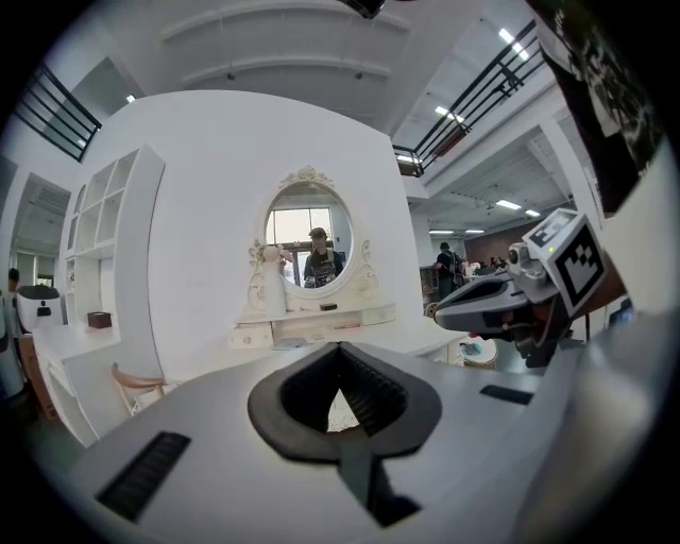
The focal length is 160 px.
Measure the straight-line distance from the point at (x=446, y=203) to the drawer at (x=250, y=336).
4.438 m
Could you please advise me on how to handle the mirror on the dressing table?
Please avoid knocking or pressing on the glass, and take care around its ornate frame.
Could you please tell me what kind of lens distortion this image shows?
Strong fisheye distortion
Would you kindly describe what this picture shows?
A fisheye view from a gripper shows a white dressing table with an ornate oval mirror against a white wall, with another gripper-like device bearing a black-and-white marker on the right and people in the background.
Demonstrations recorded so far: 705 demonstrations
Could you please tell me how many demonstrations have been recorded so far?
So far, 705 demonstrations have been recorded.
